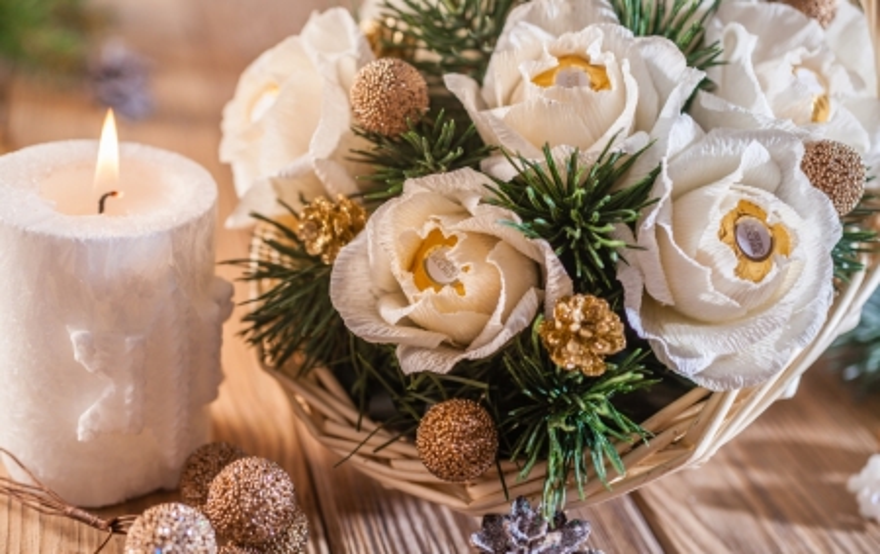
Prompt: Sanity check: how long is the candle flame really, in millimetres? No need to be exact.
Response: 25

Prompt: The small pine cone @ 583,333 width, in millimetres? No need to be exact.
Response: 23

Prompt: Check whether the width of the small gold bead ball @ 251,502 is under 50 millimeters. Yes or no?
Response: Yes

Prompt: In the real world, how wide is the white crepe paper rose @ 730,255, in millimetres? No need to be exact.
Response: 71

